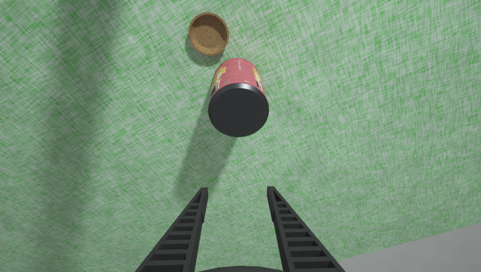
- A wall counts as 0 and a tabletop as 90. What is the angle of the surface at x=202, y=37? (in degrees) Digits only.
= 90
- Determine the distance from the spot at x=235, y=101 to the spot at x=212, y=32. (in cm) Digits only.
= 13
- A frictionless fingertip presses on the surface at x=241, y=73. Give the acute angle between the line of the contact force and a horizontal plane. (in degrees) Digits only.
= 0
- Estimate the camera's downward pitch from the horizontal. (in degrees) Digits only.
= 56
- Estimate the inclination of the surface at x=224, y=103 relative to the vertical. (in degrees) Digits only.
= 90
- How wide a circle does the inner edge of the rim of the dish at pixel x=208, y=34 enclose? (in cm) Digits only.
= 5
